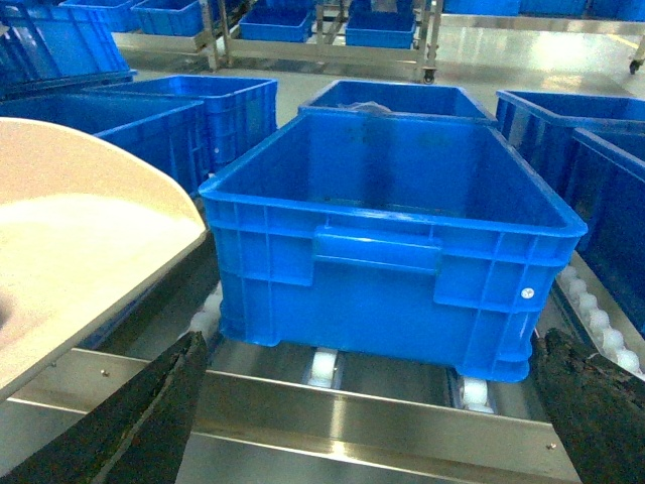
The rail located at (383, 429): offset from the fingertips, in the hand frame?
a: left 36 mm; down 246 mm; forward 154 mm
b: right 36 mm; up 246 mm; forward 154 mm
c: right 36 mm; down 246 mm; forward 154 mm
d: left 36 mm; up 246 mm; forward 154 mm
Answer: c: right 36 mm; down 246 mm; forward 154 mm
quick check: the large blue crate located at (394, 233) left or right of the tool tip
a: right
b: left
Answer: a: right
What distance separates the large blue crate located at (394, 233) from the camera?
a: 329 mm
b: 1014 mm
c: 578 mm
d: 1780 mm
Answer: a: 329 mm
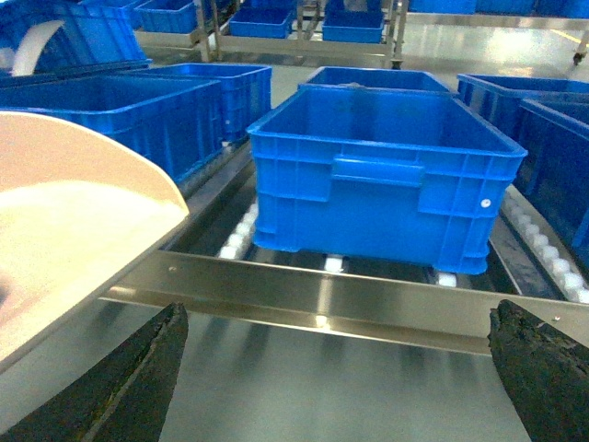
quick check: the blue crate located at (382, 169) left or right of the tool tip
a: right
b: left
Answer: a: right
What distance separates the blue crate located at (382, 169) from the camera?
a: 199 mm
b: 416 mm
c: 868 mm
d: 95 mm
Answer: b: 416 mm
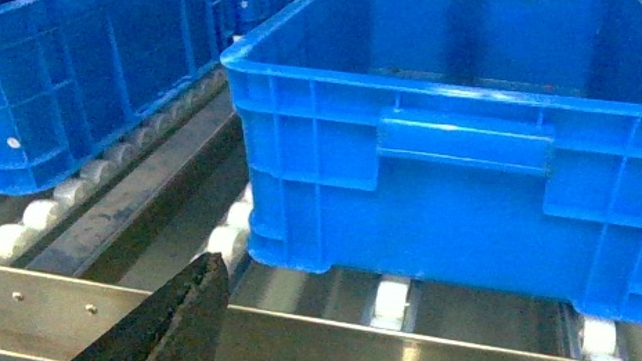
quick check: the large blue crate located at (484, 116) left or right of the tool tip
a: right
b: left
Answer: a: right
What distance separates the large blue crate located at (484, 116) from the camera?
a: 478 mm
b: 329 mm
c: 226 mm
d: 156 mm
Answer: b: 329 mm
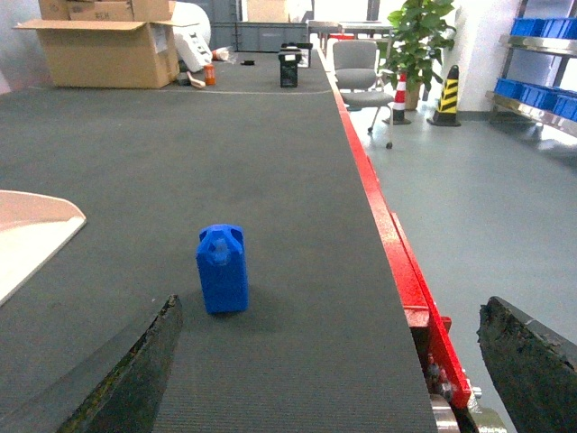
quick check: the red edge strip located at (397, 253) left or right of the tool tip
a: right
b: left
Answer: a: right
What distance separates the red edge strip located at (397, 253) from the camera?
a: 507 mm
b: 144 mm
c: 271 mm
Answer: a: 507 mm
